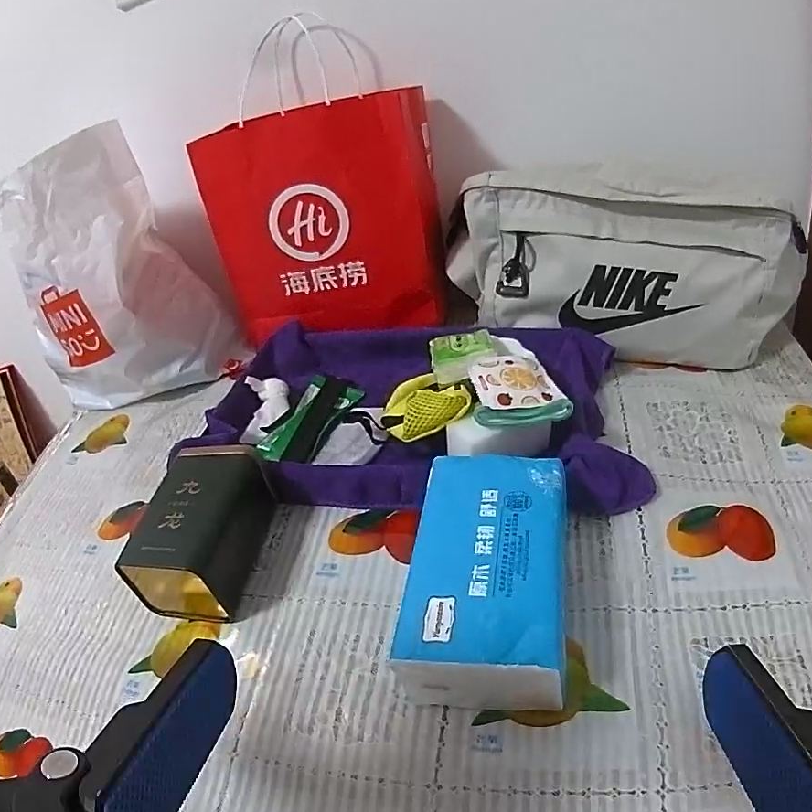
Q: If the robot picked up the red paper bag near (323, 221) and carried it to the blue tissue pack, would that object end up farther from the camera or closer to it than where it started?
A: closer
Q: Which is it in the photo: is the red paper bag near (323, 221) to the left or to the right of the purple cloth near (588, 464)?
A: left
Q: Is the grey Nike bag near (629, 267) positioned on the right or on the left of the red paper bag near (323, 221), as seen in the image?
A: right
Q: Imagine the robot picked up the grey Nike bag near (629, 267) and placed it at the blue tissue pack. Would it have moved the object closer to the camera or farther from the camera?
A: closer
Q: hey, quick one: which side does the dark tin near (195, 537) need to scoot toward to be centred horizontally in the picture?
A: right
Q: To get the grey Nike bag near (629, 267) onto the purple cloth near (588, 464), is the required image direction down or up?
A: down
